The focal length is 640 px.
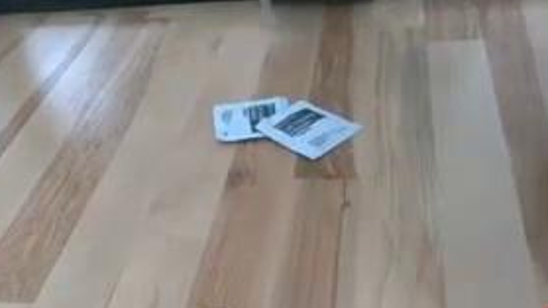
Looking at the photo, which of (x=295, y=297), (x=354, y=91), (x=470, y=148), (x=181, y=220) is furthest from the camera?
(x=354, y=91)

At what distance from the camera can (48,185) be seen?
1.399ft

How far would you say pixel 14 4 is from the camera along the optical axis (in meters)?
0.688

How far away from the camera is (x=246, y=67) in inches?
21.09

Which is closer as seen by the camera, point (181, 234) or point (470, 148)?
point (181, 234)

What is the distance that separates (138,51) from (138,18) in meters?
0.077

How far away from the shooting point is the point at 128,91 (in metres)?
0.525

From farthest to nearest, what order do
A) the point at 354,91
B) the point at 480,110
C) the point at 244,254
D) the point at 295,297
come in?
1. the point at 354,91
2. the point at 480,110
3. the point at 244,254
4. the point at 295,297

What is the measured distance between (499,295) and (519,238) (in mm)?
44

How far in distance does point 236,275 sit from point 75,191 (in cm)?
14.4

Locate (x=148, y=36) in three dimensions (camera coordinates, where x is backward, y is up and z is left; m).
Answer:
(-0.608, 0.110, 0.119)

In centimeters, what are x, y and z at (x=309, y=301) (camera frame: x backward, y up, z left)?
(-32.1, -7.5, -1.8)

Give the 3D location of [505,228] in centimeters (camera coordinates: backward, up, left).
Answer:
(-35.3, -4.1, -12.5)

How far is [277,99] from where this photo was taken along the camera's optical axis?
487 mm

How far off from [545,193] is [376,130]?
11.5 centimetres

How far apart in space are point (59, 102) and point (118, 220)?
0.176 meters

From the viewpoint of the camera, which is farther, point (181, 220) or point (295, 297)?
point (181, 220)

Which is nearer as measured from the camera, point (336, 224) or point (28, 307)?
point (28, 307)

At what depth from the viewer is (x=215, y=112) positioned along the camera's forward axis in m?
0.480

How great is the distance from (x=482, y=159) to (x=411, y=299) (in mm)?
126

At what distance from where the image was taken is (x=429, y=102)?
18.29 inches

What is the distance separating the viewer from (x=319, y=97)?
1.592ft

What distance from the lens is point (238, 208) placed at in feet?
1.272
